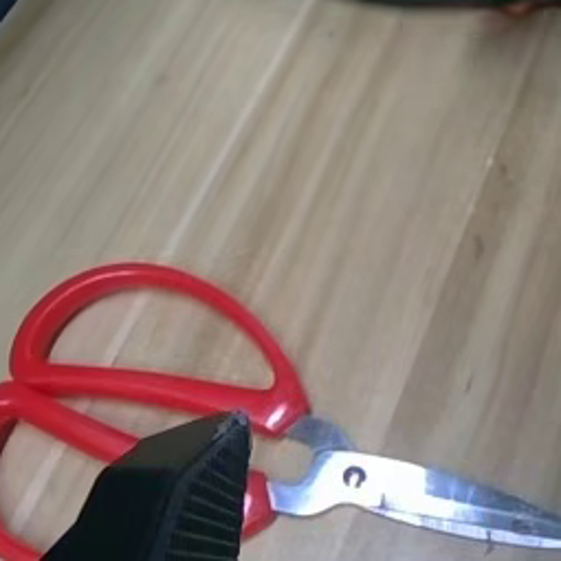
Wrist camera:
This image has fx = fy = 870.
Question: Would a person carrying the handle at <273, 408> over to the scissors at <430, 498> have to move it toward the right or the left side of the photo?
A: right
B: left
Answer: A

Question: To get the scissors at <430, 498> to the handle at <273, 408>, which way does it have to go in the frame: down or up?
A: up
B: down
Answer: A

